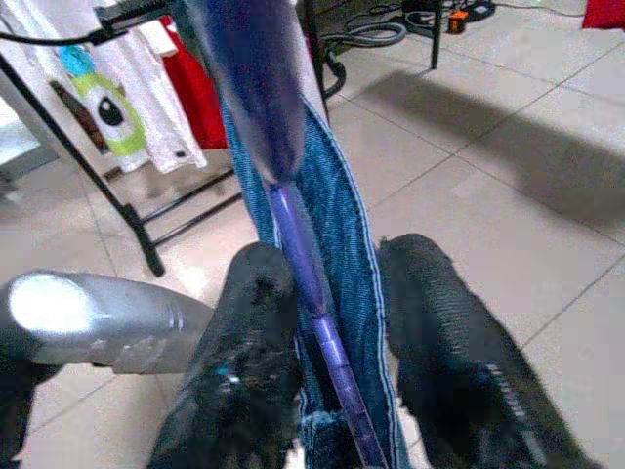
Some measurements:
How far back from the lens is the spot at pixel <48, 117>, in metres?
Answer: 1.04
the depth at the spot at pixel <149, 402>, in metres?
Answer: 0.92
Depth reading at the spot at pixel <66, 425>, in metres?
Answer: 0.92
